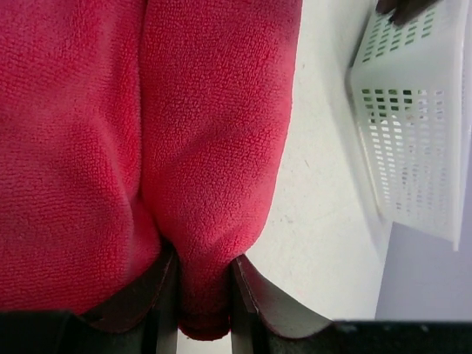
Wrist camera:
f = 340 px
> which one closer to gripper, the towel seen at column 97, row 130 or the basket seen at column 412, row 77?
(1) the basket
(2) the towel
(2)
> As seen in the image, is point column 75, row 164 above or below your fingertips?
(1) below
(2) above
(2)
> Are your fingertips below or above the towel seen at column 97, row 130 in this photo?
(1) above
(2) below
(2)
